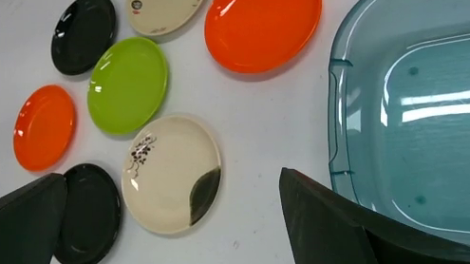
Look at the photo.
**Question:** Measured against the orange plate seen at <264, 13>, does the lime green plate seen at <127, 89> sit left or right in the frame?
1. left
2. right
**Answer:** 1

**Question:** For the cream plate seen at <171, 173> to end up at the orange plate seen at <264, 13>, does it shift right or left?
1. left
2. right
**Answer:** 2

**Question:** Down or up in the picture: which way must the orange plate seen at <264, 13> go to end up at the cream plate seen at <171, 173>?
1. down
2. up
**Answer:** 1

